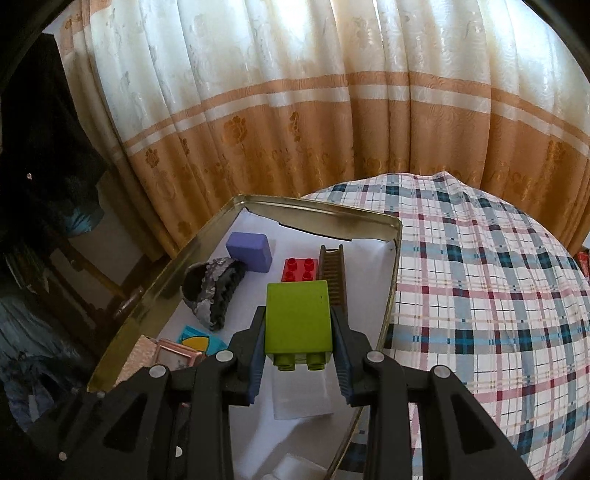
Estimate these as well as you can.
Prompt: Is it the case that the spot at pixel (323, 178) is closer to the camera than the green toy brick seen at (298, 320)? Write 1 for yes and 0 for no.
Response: 0

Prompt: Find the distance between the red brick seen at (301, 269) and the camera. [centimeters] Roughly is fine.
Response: The estimated depth of the red brick seen at (301, 269) from the camera is 21 cm.

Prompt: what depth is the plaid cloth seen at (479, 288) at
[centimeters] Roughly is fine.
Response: The range from the camera to the plaid cloth seen at (479, 288) is 18 cm.

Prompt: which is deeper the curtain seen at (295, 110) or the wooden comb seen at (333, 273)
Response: Depth comparison of the curtain seen at (295, 110) and the wooden comb seen at (333, 273): the farther is the curtain.

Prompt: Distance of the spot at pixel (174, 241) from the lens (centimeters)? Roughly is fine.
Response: The spot at pixel (174, 241) sits 98 cm from the camera.

